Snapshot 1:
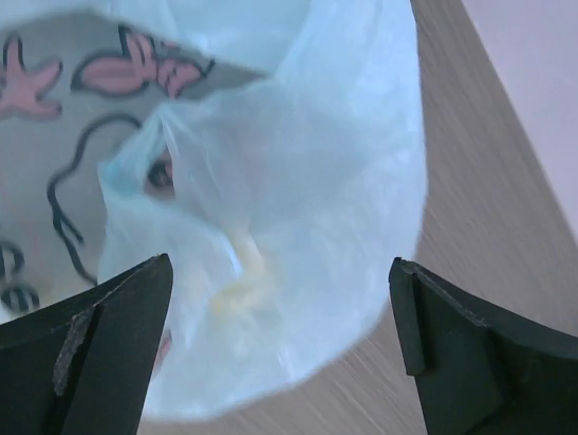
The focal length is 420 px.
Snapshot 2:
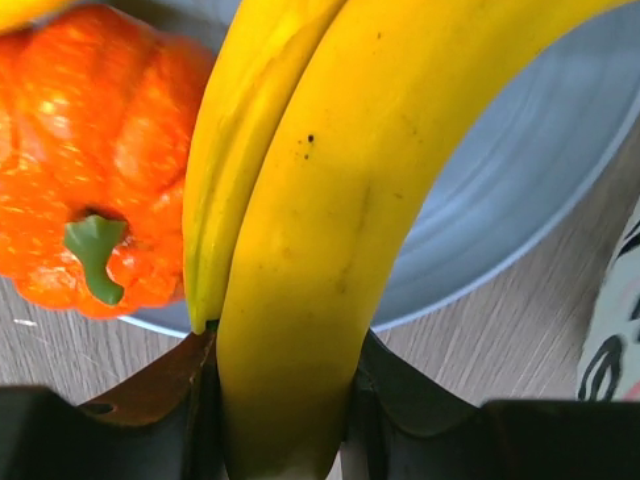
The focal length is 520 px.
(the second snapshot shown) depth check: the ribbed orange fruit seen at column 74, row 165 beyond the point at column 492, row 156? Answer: No
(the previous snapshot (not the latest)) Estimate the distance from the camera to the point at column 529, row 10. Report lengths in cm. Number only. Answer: 35.0
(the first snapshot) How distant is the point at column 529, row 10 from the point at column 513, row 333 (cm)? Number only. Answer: 37.2
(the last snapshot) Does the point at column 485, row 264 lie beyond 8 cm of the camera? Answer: Yes
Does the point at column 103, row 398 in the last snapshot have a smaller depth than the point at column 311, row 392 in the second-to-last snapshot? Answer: Yes
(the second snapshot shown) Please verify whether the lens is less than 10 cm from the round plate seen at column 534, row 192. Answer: No
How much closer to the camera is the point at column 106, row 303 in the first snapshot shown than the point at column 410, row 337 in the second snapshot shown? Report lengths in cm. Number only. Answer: 13.9
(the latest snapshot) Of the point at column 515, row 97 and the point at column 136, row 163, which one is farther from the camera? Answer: point at column 515, row 97
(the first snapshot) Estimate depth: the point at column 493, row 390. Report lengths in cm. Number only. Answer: 7.9
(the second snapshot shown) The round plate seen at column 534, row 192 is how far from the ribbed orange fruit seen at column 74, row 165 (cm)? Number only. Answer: 14.2
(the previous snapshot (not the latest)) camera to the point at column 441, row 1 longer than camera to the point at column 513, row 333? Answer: Yes
